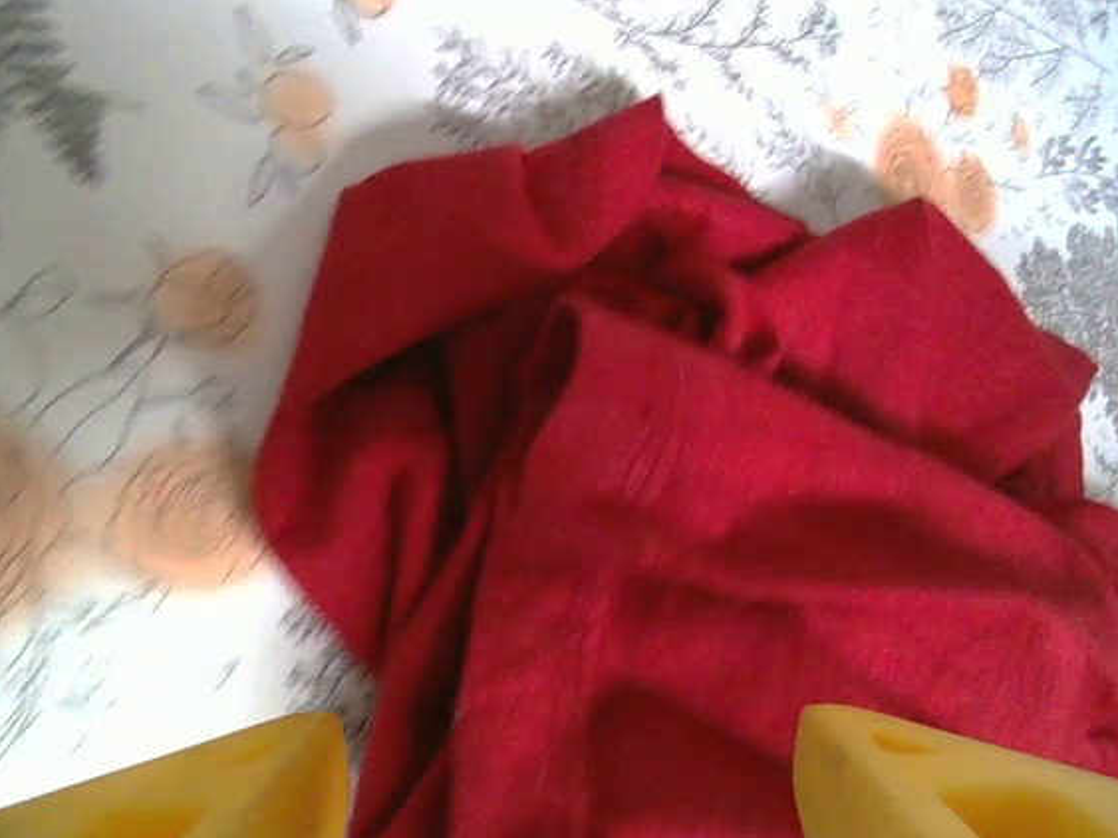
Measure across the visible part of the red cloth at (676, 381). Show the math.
True span ≈ 14.0 cm
Endpoints: (603, 123), (788, 777)
Apparent span = √((788 − 603)² + (777 − 123)²) = 680 px
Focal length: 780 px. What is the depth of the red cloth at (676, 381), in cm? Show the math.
Distance = focal length × true span ÷ apparent span = 780 × 14.0 ÷ 680 = 16.1 cm
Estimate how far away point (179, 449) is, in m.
0.138
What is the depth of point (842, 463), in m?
0.161
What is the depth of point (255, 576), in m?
0.145
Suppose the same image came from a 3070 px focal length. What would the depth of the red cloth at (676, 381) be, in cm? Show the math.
Distance = focal length × true span ÷ apparent span = 3070 × 14.0 ÷ 680 = 63.2 cm
